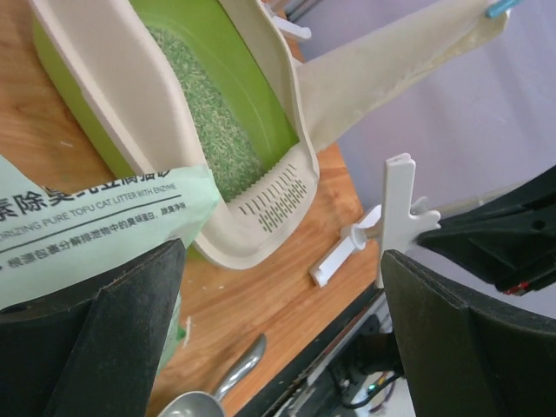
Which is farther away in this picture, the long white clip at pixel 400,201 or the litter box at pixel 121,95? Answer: litter box
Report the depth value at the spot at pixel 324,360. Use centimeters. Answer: 53.3
